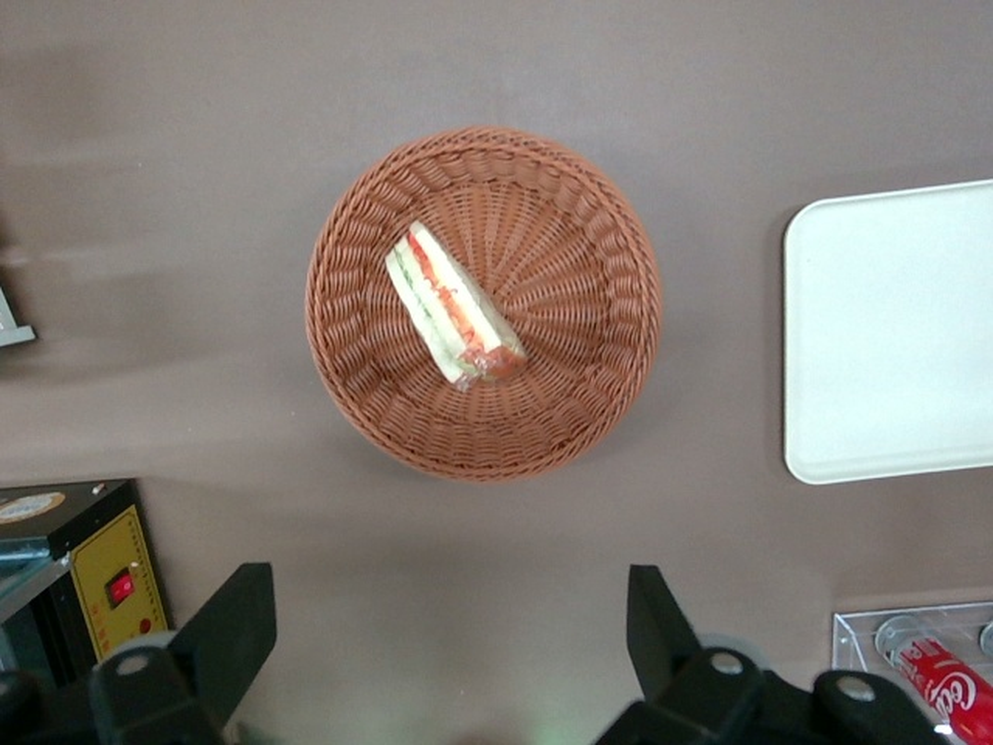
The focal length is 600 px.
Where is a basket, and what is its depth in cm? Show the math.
Position in the image: (598, 398)
Edge pixels: (341, 411), (624, 199)
Apparent size = sqrt((624 - 341)^2 + (411 - 199)^2) = 354 px
Actual size ≈ 29.2 cm
Depth = focal length * actual size / apparent size = 600 * 29.2 / 354 = 49.5 cm
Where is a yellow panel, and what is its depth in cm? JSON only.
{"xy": [93, 575], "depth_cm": 53.3}
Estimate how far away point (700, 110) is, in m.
0.505
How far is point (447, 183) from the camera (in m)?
0.507
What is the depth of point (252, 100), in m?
0.507
